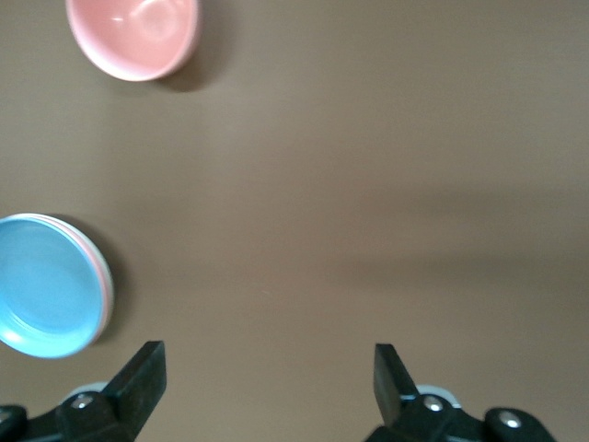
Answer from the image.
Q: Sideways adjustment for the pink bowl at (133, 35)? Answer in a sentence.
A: The lateral shift required before the jaws line up with the pink bowl at (133, 35) is 17.2 cm to the left.
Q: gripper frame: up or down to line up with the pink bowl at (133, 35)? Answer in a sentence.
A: For pointing at the pink bowl at (133, 35), the required vertical shift in the gripper frame is up.
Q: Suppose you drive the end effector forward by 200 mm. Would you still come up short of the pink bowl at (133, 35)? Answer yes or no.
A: yes
